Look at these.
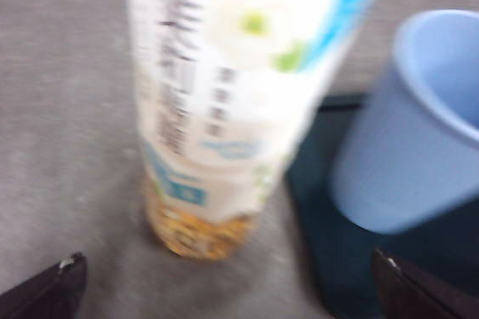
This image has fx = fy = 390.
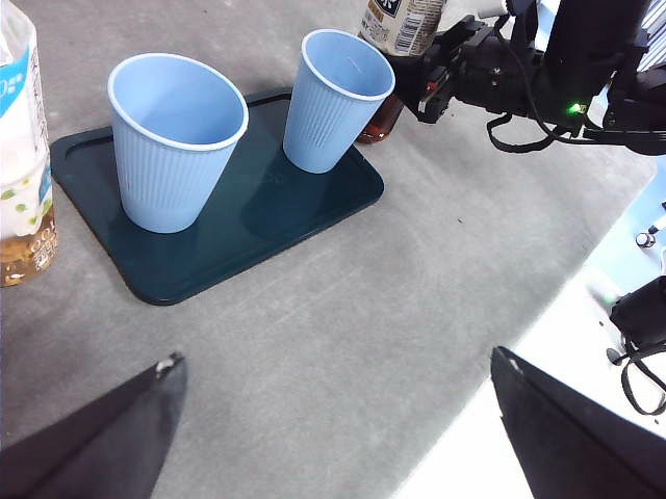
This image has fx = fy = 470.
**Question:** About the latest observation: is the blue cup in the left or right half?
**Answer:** Left

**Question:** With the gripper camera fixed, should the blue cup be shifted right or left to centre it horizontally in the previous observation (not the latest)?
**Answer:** Left

